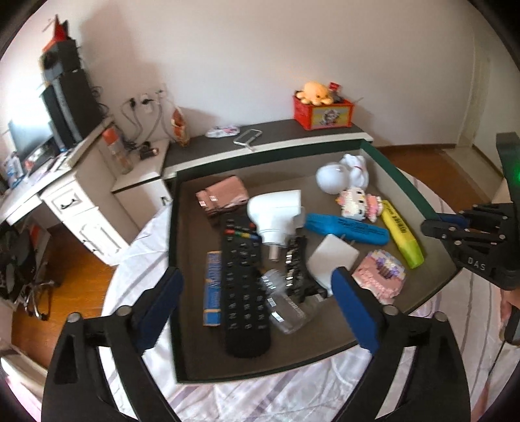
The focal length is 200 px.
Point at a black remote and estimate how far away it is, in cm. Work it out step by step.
Pixel: (244, 292)
Opposite edges: (220, 282), (260, 277)
Apparent size = sqrt((260 - 220)^2 + (282 - 277)^2) = 40 px
Actual size: about 3.6 cm
Depth = focal length * actual size / apparent size = 200 * 3.6 / 40 = 18.0 cm
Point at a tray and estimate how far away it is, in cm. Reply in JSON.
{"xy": [182, 364], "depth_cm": 10.5}
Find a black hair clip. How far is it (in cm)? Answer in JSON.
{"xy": [296, 263], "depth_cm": 16.9}
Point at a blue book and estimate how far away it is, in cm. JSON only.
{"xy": [213, 286], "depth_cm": 17.7}
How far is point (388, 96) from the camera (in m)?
1.131
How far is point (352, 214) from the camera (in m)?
0.212
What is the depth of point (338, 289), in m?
0.093
